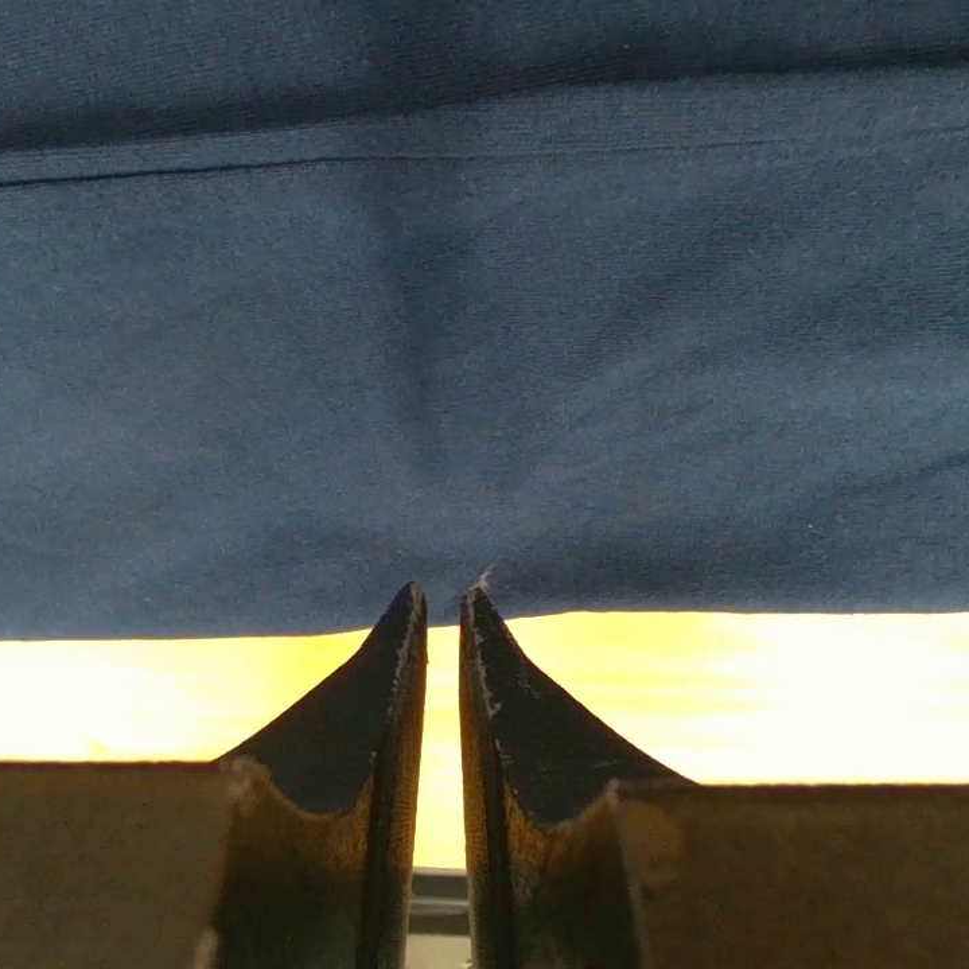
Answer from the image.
To reach the navy cloth seen at x=137, y=318, the hand has to go left.
Measured along the approach axis, the fingertips are short of the navy cloth seen at x=137, y=318 by 0.034 meters.
